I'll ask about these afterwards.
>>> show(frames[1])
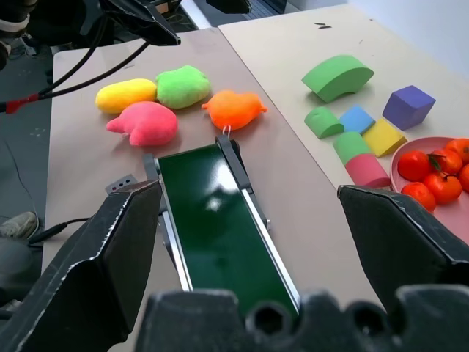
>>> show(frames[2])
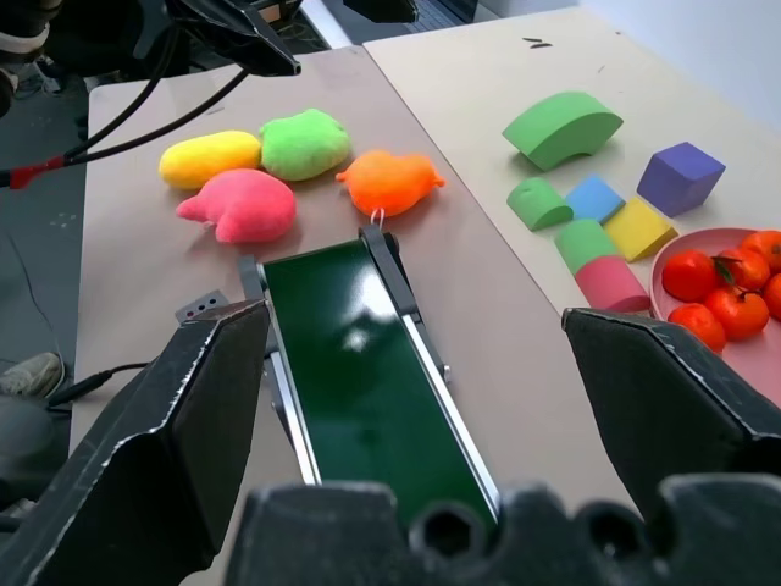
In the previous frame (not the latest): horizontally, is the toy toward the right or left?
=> left
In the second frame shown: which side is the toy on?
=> left
